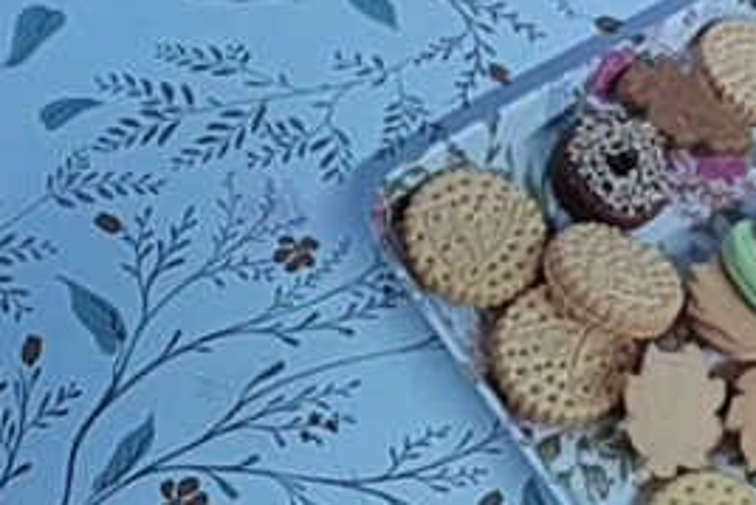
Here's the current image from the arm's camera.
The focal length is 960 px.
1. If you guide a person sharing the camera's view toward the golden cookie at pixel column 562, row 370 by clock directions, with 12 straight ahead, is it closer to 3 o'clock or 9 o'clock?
3 o'clock
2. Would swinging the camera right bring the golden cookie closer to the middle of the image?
yes
